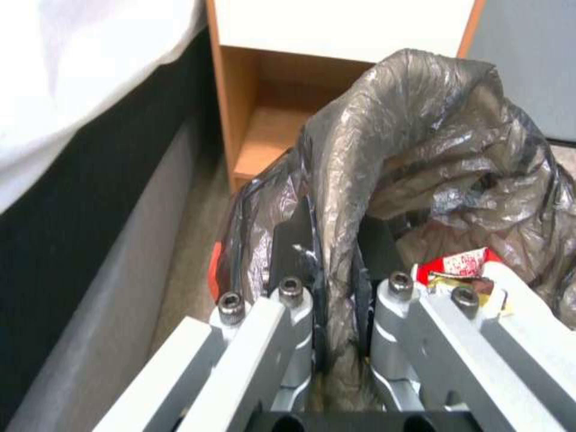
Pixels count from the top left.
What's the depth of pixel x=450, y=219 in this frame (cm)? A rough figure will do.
Approx. 22 centimetres.
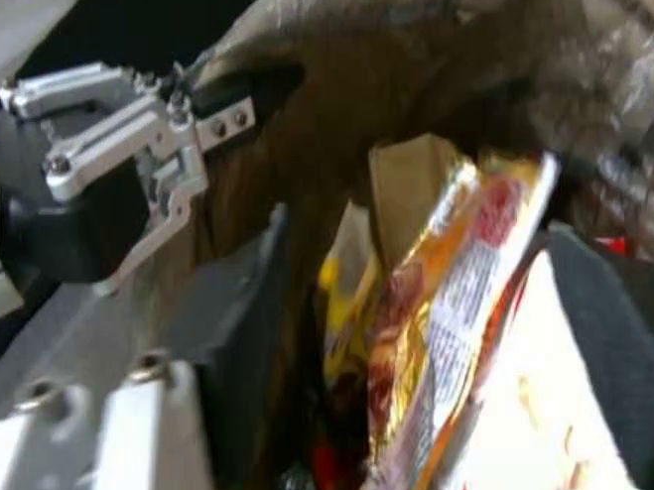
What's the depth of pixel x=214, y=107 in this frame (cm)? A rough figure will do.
Approx. 21 centimetres.
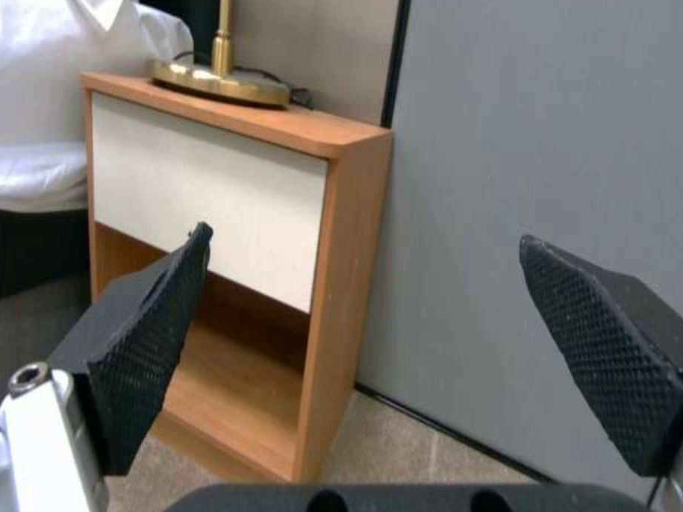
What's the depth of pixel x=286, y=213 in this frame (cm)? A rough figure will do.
Approx. 42 centimetres.
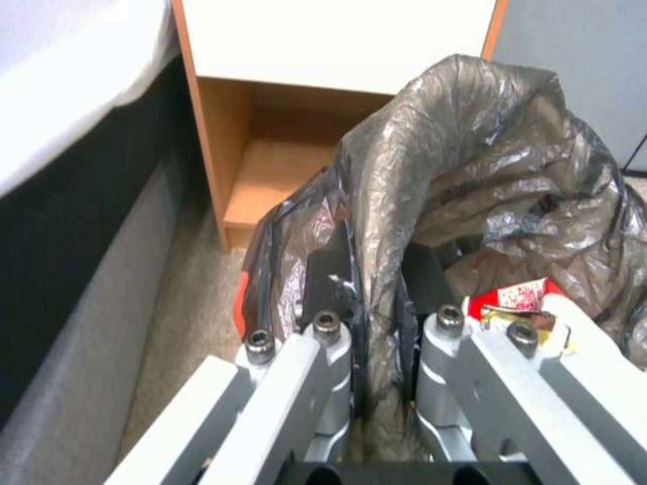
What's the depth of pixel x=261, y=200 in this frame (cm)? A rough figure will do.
Approx. 62 centimetres.
